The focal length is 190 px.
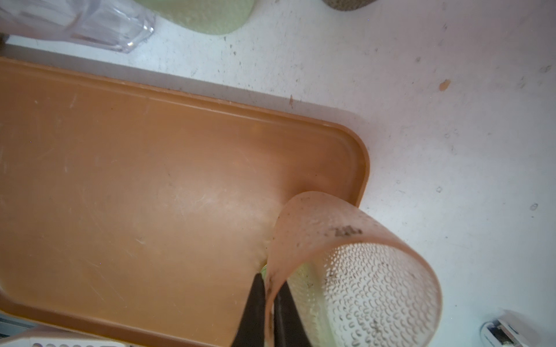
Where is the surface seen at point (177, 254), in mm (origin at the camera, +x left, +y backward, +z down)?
(90, -195, 77)

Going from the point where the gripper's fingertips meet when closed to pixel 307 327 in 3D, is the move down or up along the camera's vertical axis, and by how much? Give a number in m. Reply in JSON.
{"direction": "down", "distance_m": 0.028}

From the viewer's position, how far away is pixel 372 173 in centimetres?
16.0

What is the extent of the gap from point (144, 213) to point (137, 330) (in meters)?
0.153

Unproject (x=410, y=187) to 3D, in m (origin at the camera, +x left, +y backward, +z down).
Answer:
(-0.120, -0.161, 0.012)

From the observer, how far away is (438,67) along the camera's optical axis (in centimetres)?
13.6

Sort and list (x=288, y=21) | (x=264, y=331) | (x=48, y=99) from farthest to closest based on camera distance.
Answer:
1. (x=48, y=99)
2. (x=288, y=21)
3. (x=264, y=331)

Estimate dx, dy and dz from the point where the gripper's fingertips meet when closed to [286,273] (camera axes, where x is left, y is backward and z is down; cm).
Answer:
(-0.9, 1.7, -1.3)

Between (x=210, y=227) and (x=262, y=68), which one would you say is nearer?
(x=262, y=68)

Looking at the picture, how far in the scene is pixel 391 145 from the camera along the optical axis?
0.153 meters

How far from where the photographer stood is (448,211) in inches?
6.48

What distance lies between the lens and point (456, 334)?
20.1cm

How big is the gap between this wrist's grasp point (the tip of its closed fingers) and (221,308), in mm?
155

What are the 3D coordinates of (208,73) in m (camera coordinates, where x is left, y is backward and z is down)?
(0.045, -0.148, -0.071)

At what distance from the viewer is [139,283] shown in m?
0.211

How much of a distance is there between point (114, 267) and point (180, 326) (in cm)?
9.7

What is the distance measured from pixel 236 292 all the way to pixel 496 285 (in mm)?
248

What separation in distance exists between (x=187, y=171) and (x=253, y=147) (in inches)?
2.42

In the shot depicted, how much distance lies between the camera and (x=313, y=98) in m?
0.148

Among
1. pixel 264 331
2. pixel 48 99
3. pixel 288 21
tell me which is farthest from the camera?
pixel 48 99

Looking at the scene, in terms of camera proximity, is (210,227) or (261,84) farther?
(210,227)

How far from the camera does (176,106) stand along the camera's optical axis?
154 mm

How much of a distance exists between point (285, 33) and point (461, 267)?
0.798 ft

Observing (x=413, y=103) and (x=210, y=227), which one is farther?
(x=210, y=227)

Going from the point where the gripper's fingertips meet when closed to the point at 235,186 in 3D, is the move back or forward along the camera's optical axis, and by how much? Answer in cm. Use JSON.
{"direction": "forward", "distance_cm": 7.5}

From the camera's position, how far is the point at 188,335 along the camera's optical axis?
0.751ft

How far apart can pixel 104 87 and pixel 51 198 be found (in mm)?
123
